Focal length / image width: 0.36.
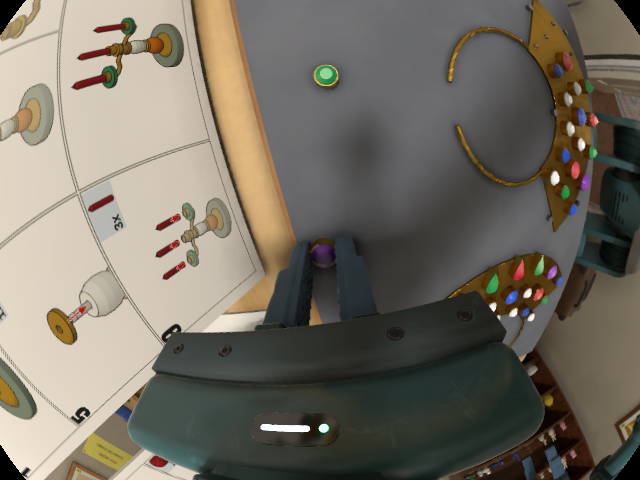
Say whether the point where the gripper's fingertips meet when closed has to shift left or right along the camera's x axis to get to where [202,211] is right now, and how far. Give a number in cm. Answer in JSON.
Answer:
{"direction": "left", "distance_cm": 7.6}

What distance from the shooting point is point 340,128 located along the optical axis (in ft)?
0.397

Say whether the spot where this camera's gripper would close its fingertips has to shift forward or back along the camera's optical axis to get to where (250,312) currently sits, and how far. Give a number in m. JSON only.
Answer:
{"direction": "forward", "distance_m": 0.048}

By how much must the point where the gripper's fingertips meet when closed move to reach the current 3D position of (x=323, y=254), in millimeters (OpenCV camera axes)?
(-1, 1, -9)

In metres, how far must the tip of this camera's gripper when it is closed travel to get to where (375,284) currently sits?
0.050

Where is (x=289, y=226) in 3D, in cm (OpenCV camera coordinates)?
(-2.0, -0.9, 15.0)

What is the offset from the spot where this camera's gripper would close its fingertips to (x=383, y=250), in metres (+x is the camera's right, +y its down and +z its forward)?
(0.041, -0.001, 0.003)

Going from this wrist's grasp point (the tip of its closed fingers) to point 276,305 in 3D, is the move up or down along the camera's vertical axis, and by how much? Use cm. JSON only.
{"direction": "down", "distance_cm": 2.0}

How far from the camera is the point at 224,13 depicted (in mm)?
93

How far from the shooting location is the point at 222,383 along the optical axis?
51 mm

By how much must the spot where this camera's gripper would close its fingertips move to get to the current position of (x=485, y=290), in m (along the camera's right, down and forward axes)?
(0.140, 0.035, 0.006)

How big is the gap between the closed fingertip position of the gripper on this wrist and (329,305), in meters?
0.052

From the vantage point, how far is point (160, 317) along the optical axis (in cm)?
10.5

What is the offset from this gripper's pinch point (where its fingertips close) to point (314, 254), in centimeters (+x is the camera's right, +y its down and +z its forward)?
(-0.6, 0.1, -0.7)

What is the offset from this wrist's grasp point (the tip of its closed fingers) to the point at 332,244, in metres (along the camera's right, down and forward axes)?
(0.005, -0.006, -0.006)

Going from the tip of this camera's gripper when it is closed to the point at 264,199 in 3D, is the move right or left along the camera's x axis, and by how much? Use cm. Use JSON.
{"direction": "left", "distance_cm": 4.2}

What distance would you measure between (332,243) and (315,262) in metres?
0.017

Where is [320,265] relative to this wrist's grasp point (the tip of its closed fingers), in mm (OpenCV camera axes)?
(-3, 8, -3)

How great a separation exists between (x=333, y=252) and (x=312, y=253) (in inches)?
0.53

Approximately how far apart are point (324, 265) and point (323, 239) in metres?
0.017
